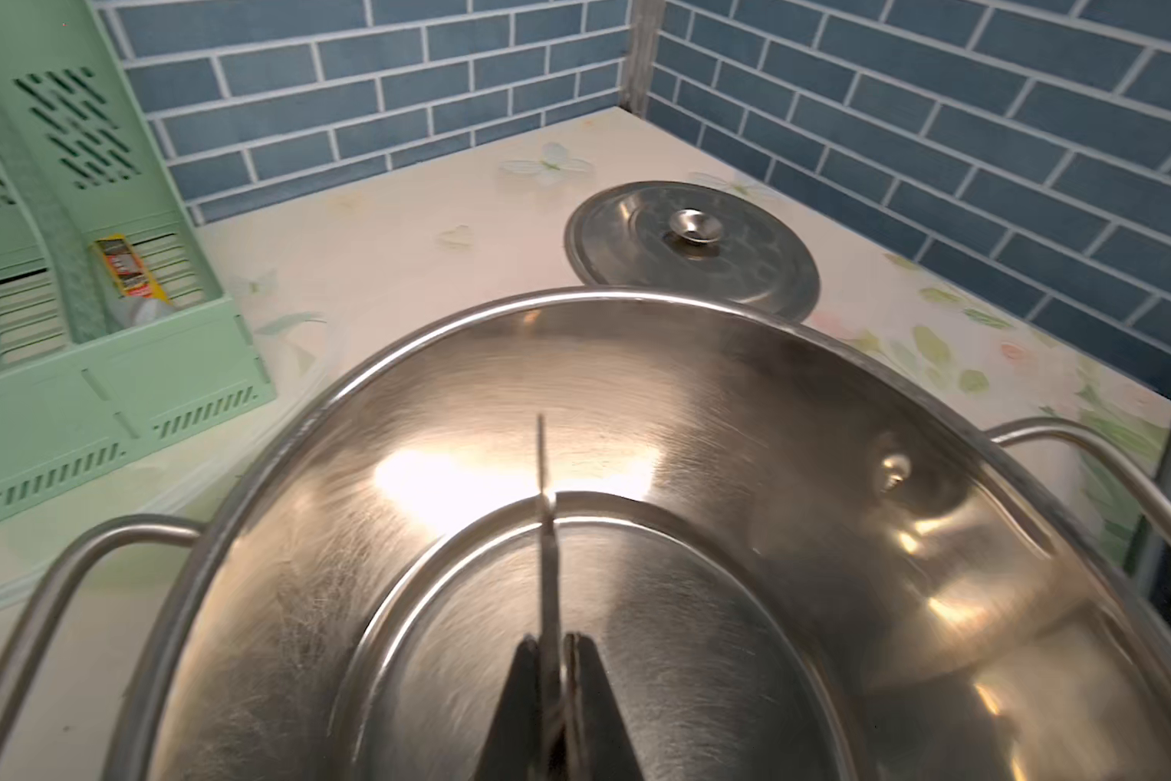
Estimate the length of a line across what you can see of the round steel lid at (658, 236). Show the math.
Actual span ≈ 25.8 cm
Opposite edges: (569, 220), (815, 265)
Span in the image = sqrt((815 - 569)^2 + (265 - 220)^2) = 250 px
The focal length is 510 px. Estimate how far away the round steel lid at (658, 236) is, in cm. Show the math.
Distance = focal length * actual span / span in the image = 510 * 25.8 / 250 = 52.6 cm
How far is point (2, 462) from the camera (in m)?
0.284
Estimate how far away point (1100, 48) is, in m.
0.439
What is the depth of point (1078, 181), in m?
0.482
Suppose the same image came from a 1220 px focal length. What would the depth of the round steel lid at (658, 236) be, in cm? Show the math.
Distance = focal length * actual span / span in the image = 1220 * 25.8 / 250 = 125.9 cm
